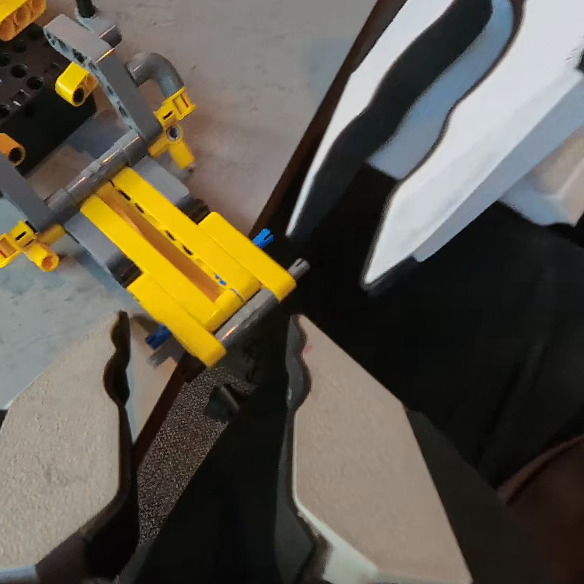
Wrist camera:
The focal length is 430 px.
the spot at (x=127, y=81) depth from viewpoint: 14.6 centimeters
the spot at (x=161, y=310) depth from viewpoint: 13.3 centimeters
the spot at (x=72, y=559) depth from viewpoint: 5.4 centimeters
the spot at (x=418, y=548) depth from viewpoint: 6.5 centimeters
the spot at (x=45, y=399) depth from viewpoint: 8.3 centimeters
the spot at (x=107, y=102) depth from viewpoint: 18.2 centimeters
